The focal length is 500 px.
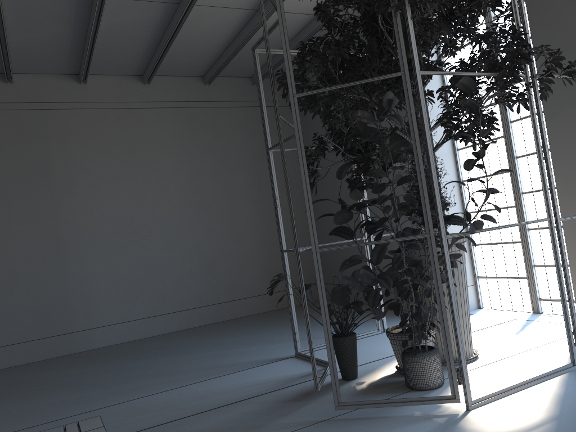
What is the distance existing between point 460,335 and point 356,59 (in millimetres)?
2311

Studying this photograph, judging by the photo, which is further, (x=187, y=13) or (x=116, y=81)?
(x=116, y=81)

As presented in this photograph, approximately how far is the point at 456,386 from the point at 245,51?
20.8 ft

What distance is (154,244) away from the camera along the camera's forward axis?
8.23 metres

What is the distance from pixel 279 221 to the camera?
17.7 feet

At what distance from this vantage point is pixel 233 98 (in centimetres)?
911

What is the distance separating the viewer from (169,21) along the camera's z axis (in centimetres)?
661

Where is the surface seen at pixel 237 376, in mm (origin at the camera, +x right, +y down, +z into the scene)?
(-501, 1576, 4913)

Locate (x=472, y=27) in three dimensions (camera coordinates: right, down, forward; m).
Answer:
(1.54, -1.57, 4.17)

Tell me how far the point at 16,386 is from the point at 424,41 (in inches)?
228

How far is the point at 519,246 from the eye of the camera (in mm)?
5898

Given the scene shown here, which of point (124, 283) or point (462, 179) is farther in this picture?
point (124, 283)

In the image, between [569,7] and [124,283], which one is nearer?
[569,7]

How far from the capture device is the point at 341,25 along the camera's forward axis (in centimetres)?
435

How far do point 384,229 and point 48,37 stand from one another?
17.2ft

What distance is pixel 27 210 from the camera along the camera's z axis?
24.5 ft

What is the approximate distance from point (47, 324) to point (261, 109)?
15.5ft

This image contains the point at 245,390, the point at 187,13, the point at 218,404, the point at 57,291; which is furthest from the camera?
the point at 57,291

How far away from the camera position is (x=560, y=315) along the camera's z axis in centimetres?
548

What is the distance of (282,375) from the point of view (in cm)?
470

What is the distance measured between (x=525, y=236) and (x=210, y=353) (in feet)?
13.1

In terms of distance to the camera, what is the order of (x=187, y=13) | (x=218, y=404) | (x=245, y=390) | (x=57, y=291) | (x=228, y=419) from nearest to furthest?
(x=228, y=419)
(x=218, y=404)
(x=245, y=390)
(x=187, y=13)
(x=57, y=291)

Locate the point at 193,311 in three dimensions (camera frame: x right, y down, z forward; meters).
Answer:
(-1.59, 1.61, 8.39)
